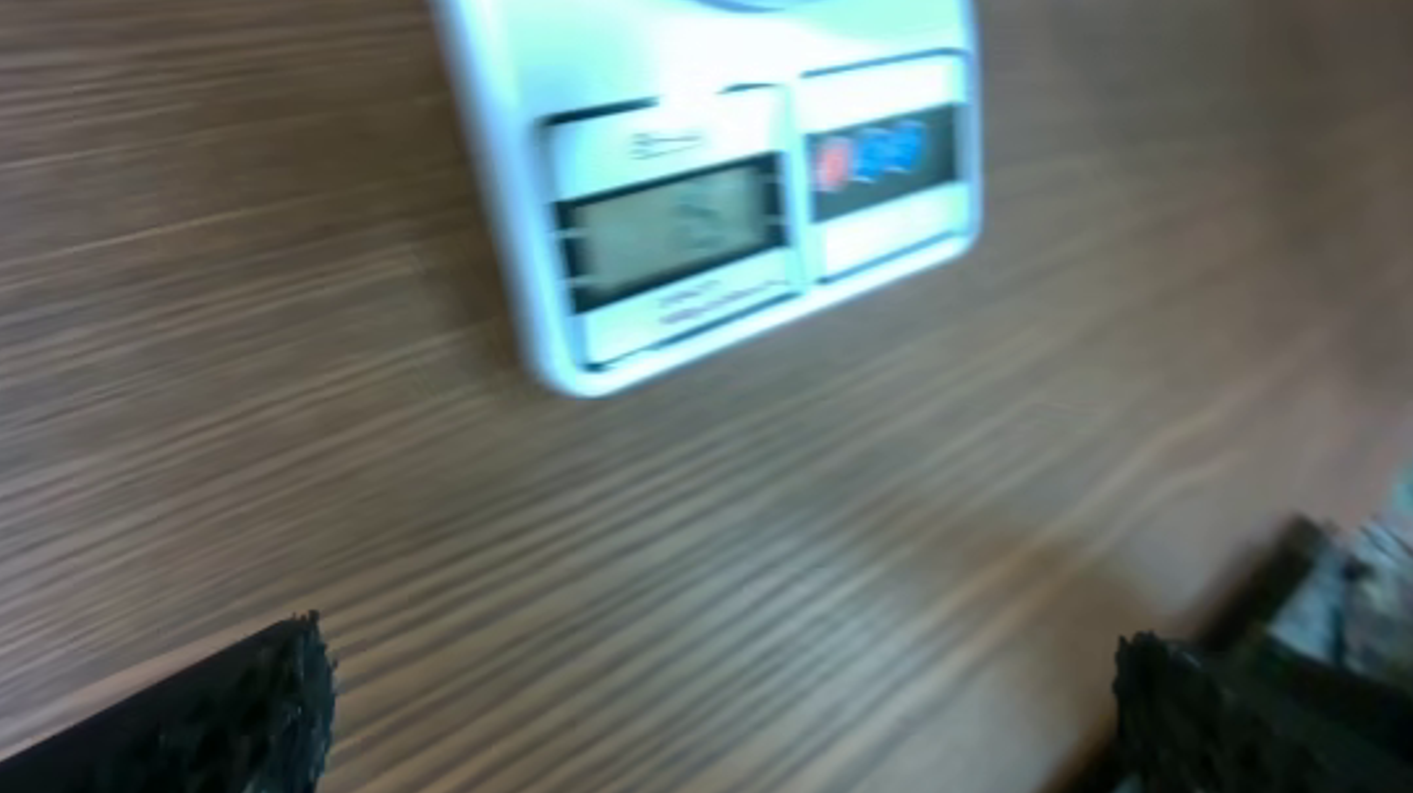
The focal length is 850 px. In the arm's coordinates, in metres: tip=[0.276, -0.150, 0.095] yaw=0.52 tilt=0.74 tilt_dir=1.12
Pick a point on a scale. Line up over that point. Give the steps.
Scale: pixel (718, 90)
Going straight down, the gripper lands at: (430, 496)
Error right in the picture ≈ 0.058 m
Error up in the picture ≈ 0.090 m
Picture right, in the arm's axes = (cos(yaw), sin(yaw)) = (cos(0.52), sin(0.52)) = (0.868, 0.497)
Picture up, in the arm's axes = (-sin(yaw), cos(yaw)) = (-0.497, 0.868)
Move = error right * picture right + error up * picture up = 0.058 * (0.868, 0.497) + 0.090 * (-0.497, 0.868) = (0.006, 0.107) m
New position = tip + move = (0.276, -0.150) + (0.006, 0.107) = (0.282, -0.043) m
Distance to move = sqrt(0.006^2 + 0.107^2) = 0.107 m
Lined up to begin with (within 0.02 m)? 0.107 >= 0.02, so no
